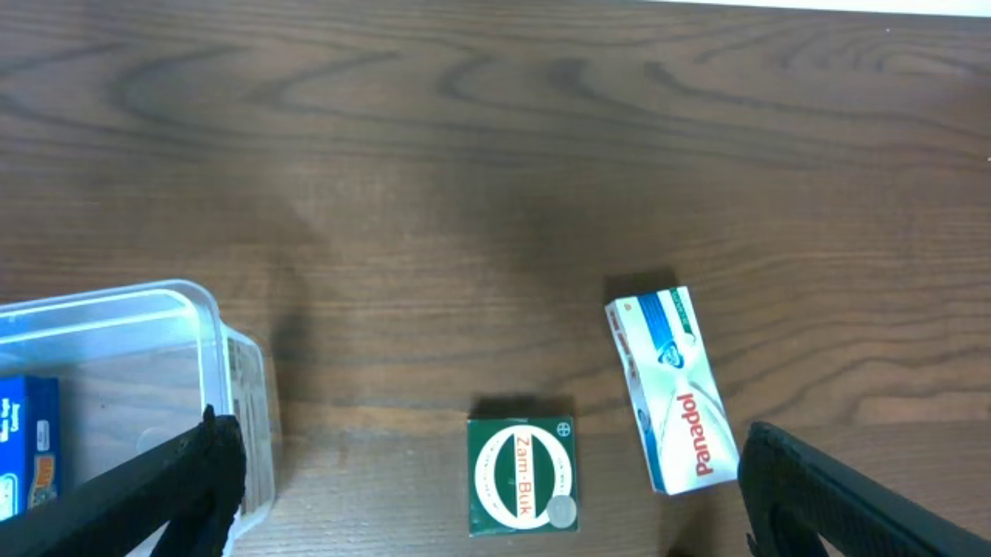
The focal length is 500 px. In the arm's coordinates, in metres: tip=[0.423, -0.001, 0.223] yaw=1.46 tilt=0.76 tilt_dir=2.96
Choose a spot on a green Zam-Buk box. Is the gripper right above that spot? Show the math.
Green Zam-Buk box: at (521, 447)
Spot straight below the gripper: (464, 450)
Gap right in the picture ≈ 0.032 m
Gap up in the picture ≈ 0.002 m
Picture right, in the arm's axes = (cos(yaw), sin(yaw)) = (cos(1.46), sin(1.46)) = (0.111, 0.994)
Picture up, in the arm's axes = (-sin(yaw), cos(yaw)) = (-0.994, 0.111)
Move = gap right × picture right + gap up × picture up = 0.032 × (0.111, 0.994) + 0.002 × (-0.994, 0.111) = (0.002, 0.032) m
Target = tip + move = (0.423, -0.001) + (0.002, 0.032) = (0.425, 0.031) m
Distance to move = √(0.002² + 0.032²) = 0.032 m
Lined up (within 0.02 m)? 0.032 ≥ 0.02, so no
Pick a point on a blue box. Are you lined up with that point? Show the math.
Blue box: at (28, 393)
Spot straight below the gripper: (464, 450)
Gap right in the picture ≈ -0.238 m
Gap up in the picture ≈ 0.026 m
Picture right, in the arm's axes = (cos(yaw), sin(yaw)) = (cos(1.46), sin(1.46)) = (0.111, 0.994)
Picture up, in the arm's axes = (-sin(yaw), cos(yaw)) = (-0.994, 0.111)
Move = gap right × picture right + gap up × picture up = -0.238 × (0.111, 0.994) + 0.026 × (-0.994, 0.111) = (-0.052, -0.234) m
Target = tip + move = (0.423, -0.001) + (-0.052, -0.234) = (0.371, -0.235) m
Distance to move = √((-0.052)² + (-0.234)²) = 0.240 m
Lined up (within 0.02 m)? 0.240 ≥ 0.02, so no
